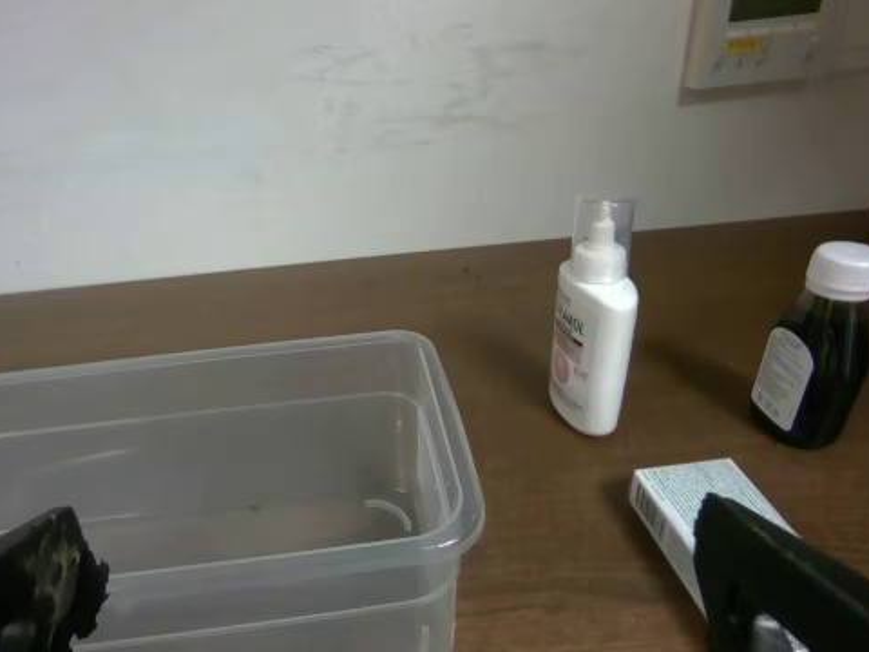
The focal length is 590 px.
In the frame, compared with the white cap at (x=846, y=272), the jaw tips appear lower.
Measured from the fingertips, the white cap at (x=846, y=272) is 313 millimeters away.
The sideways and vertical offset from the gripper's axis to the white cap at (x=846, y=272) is 237 millimeters right and 25 millimeters down.
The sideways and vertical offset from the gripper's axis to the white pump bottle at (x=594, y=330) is 123 millimeters right and 65 millimeters down.
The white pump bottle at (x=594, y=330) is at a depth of 320 millimeters.
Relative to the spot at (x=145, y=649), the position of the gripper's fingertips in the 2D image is higher.
